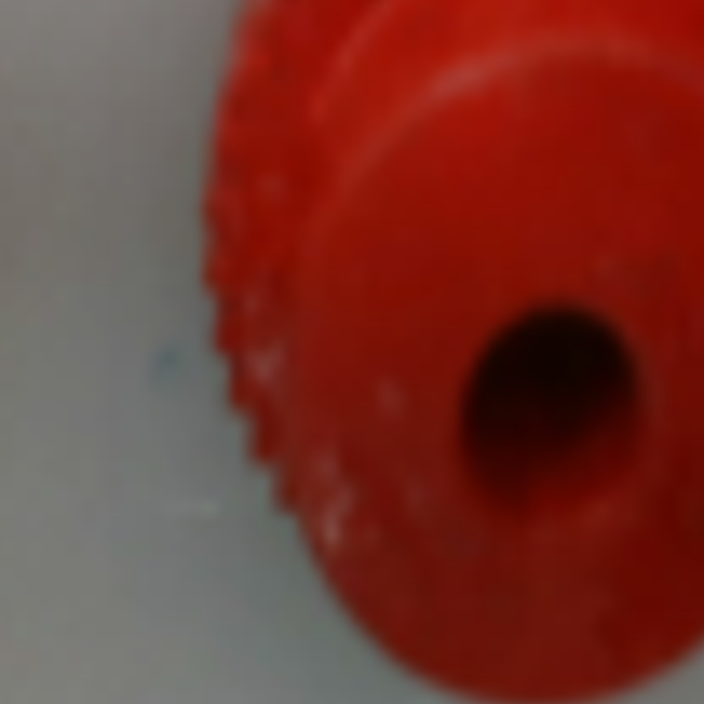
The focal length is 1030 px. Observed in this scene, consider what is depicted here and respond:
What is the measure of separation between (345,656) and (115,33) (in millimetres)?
169

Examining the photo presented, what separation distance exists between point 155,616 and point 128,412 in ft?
0.186

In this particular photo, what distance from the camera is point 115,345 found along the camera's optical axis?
259 millimetres

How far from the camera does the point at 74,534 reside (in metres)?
0.267

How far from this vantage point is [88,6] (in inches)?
9.36

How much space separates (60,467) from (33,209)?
6.7 centimetres

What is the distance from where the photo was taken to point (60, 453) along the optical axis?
264 mm

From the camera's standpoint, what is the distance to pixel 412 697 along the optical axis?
26.6 centimetres

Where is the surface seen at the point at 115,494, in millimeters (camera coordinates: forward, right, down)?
(262, -62, 37)

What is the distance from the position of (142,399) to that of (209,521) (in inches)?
1.40

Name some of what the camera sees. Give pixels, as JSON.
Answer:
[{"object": "red gear", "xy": [507, 277]}]

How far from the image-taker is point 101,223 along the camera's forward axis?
9.93 inches

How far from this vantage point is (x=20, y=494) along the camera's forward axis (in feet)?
0.873

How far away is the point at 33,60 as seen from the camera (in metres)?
0.242

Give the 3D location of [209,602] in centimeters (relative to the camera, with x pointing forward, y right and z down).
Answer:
(26.5, -3.8, 6.6)
